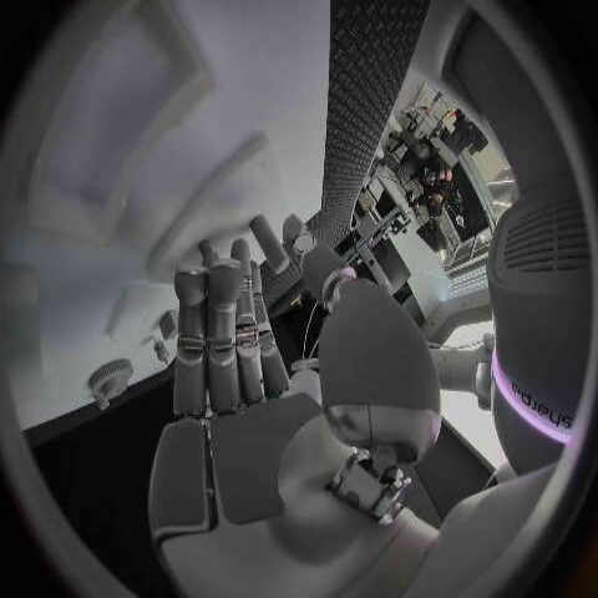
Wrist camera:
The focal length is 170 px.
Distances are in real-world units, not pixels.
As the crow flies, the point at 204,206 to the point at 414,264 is 372.1cm.
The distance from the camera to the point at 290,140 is 9.7cm.
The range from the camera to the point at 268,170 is 10.7cm.
